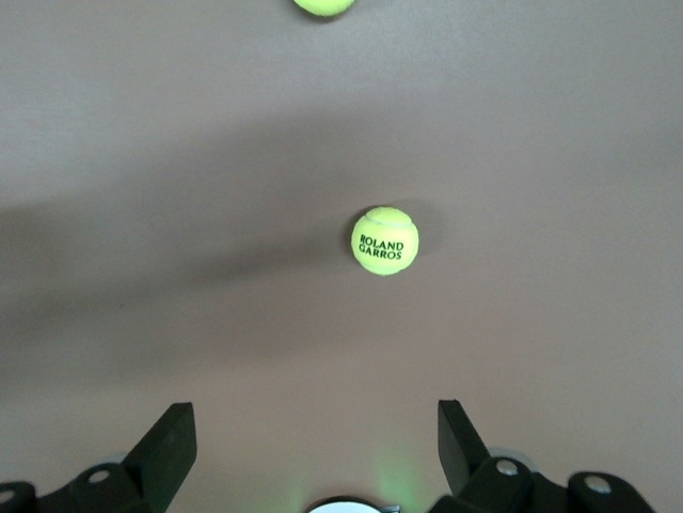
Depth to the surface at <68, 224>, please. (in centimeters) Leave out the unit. 44.3
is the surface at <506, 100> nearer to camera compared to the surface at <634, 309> Yes.
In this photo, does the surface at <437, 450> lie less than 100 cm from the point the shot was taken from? Yes.
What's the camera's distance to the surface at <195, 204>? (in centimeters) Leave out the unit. 43.7
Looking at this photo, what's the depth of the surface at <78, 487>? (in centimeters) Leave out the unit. 10.0
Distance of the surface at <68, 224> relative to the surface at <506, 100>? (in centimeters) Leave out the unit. 47.2
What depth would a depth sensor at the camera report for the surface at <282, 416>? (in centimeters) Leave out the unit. 55.9
